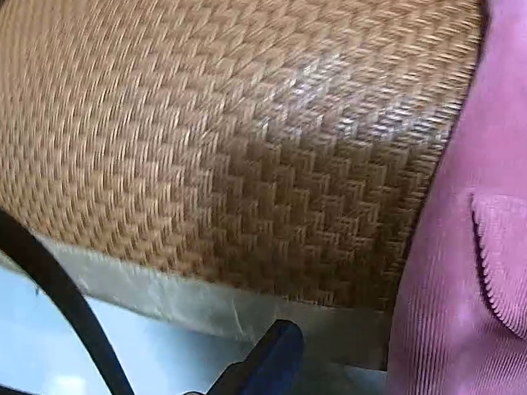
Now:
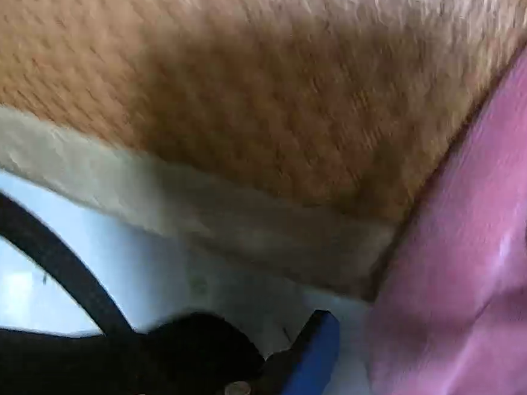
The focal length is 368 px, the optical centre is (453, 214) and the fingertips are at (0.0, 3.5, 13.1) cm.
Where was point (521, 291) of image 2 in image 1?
[496, 344]
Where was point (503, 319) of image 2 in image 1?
[489, 366]
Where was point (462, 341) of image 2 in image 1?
[453, 388]
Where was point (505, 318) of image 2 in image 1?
[490, 365]
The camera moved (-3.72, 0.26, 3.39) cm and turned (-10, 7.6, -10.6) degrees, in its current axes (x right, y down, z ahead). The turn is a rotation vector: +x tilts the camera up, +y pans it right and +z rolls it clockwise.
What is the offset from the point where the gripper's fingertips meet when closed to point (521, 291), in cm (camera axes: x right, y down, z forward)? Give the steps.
Same point in image 1: (496, 344)
Lens distortion: small
Corrected for the turn = (496, 344) rotated by (10, -7.6, 10.6) degrees = (429, 276)
Shift in x = 429 - 521 = -92 px
Pixels from centre = 429 - 453 = -24 px
Depth = (focal length * move right - pixels from centre * move ahead) / shift = (368 * (-3.72) - (-24) * 3.39) / (-92) = (-1368.96 - (-81.36)) / (-92) = -1287.6 / (-92) = 14.0 cm
Right of the camera = (x - centre x) * depth / focal length = (521 - 453) * 14.0 / 368 = 2.6 cm
Down from the camera = (y - centre y) * depth / focal length = (291 - 214) * 14.0 / 368 = 2.9 cm
Offset = (right, down, depth) - fingertips = (2.6, 2.9, 14.0) - (0.0, 3.5, 13.1) = (2.6, -0.6, 0.9) cm
Between the fingers? maybe
